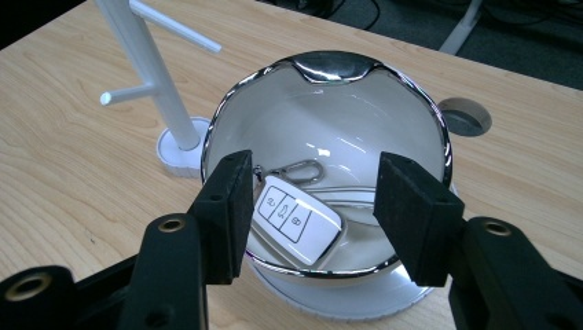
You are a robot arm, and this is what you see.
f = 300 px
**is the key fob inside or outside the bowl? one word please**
inside

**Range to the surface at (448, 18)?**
~145.1 centimeters

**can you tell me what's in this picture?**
a black two-fingered gripper is reaching over a shiny-rimmed bowl with a white car key fob in it, on a wooden table next to a white stand with pegs.

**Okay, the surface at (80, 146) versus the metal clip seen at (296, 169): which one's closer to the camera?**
the metal clip seen at (296, 169)

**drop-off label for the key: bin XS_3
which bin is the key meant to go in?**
bin XS_3

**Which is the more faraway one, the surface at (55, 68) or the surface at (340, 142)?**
the surface at (55, 68)

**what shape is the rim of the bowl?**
round, like a circle

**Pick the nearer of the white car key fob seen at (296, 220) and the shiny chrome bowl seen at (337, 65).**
the shiny chrome bowl

